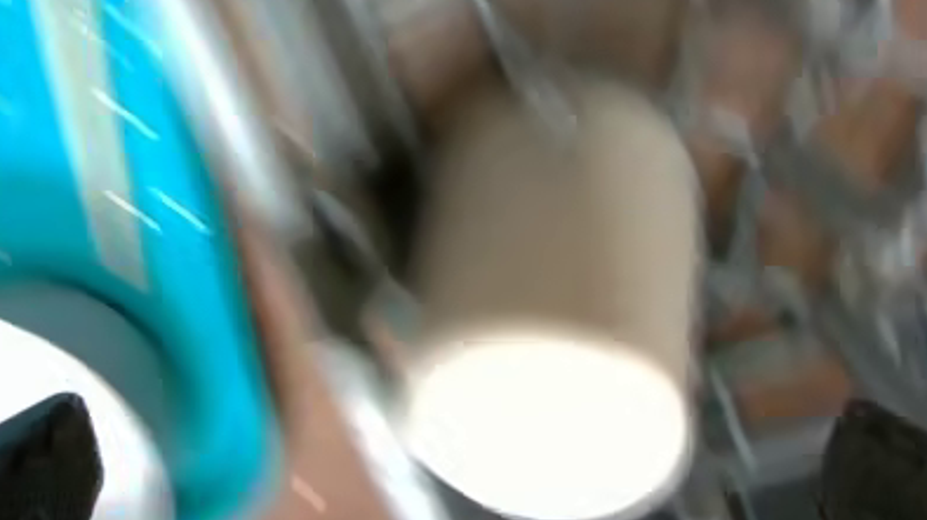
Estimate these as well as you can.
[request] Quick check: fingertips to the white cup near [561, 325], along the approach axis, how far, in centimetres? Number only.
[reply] 4.4
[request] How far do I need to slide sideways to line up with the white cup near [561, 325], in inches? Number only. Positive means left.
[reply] -0.8
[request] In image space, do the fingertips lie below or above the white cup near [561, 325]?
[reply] below
